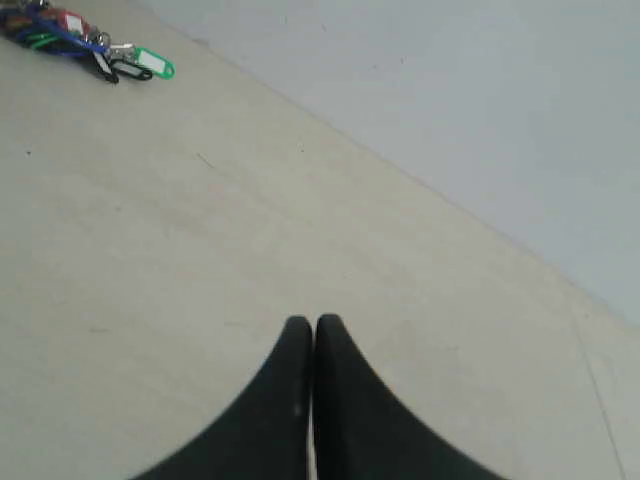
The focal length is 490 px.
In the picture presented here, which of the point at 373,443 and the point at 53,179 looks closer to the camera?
the point at 373,443

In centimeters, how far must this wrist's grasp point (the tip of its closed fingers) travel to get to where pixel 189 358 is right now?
18.6

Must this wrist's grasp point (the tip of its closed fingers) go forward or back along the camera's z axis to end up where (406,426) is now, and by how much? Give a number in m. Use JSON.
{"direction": "back", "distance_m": 0.049}

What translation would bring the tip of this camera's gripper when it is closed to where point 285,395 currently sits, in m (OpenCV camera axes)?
(-0.005, -0.003, -0.038)

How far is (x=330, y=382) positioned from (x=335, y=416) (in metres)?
0.01

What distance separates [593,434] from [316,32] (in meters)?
0.49

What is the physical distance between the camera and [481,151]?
614mm

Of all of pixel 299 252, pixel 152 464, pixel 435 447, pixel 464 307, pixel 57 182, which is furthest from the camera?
pixel 464 307

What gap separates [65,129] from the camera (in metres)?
0.39

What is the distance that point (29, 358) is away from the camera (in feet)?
0.79

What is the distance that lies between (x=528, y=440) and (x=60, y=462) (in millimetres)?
321

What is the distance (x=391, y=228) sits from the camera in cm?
51.1

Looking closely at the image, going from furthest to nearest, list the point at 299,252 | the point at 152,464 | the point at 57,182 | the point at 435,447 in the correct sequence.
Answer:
1. the point at 299,252
2. the point at 57,182
3. the point at 152,464
4. the point at 435,447

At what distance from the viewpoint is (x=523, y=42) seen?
0.54 metres

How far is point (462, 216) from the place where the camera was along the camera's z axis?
2.040 feet

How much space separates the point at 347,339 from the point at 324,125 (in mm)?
547

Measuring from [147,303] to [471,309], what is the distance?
30.5cm

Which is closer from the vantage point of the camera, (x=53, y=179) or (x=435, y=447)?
(x=435, y=447)

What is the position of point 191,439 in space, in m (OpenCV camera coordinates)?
(-0.064, 0.111, 0.252)

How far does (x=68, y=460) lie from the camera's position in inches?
8.55

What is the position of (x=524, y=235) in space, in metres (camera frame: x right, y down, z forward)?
(0.273, 0.021, 0.659)

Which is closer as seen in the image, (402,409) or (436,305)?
(402,409)

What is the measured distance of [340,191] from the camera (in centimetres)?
51.8

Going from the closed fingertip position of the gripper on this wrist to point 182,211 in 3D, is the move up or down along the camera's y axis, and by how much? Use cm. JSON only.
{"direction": "up", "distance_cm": 3.8}

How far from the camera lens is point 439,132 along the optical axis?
0.61 m

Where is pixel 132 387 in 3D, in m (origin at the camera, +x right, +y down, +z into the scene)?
(-0.096, 0.086, 0.255)

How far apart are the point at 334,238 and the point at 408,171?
241 mm
